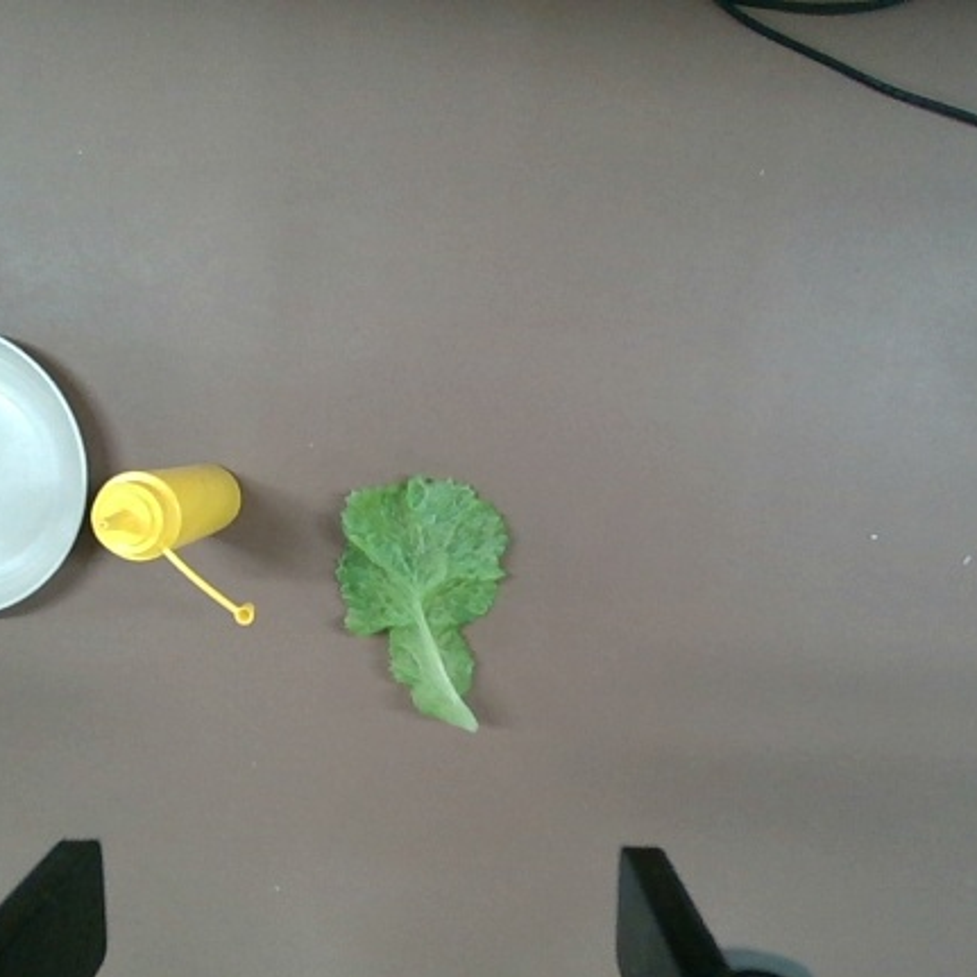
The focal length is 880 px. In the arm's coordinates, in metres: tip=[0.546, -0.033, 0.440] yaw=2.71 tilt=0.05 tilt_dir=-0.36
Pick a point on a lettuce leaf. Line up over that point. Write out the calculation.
Lettuce leaf: pixel (418, 572)
Going straight down, the gripper lands at: (436, 561)
Offset right in the image ≈ -0.011 m
Offset up in the image ≈ -0.006 m
Image right, in the arm's axes = (cos(yaw), sin(yaw)) = (cos(2.71), sin(2.71)) = (-0.908, 0.418)
Image up, in the arm's axes = (-sin(yaw), cos(yaw)) = (-0.418, -0.908)
Move = offset right × image right + offset up × image up = -0.011 × (-0.908, 0.418) + (-0.006) × (-0.418, -0.908) = (0.012, 0.001) m
Target = tip + move = (0.546, -0.033) + (0.012, 0.001) = (0.558, -0.032) m
Distance to move = √(0.012² + 0.001²) = 0.012 m
Lined up before the move (within 0.02 m)? 0.012 < 0.02, so yes
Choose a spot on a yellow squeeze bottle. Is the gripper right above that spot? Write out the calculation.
Yellow squeeze bottle: pixel (157, 511)
Going straight down, the gripper lands at: (436, 561)
Offset right in the image ≈ -0.144 m
Offset up in the image ≈ 0.045 m
Image right, in the arm's axes = (cos(yaw), sin(yaw)) = (cos(2.71), sin(2.71)) = (-0.908, 0.418)
Image up, in the arm's axes = (-sin(yaw), cos(yaw)) = (-0.418, -0.908)
Move = offset right × image right + offset up × image up = -0.144 × (-0.908, 0.418) + 0.045 × (-0.418, -0.908) = (0.112, -0.101) m
Target = tip + move = (0.546, -0.033) + (0.112, -0.101) = (0.658, -0.134) m
Distance to move = √(0.112² + (-0.101)²) = 0.151 m
Lined up (within 0.02 m)? 0.151 ≥ 0.02, so no
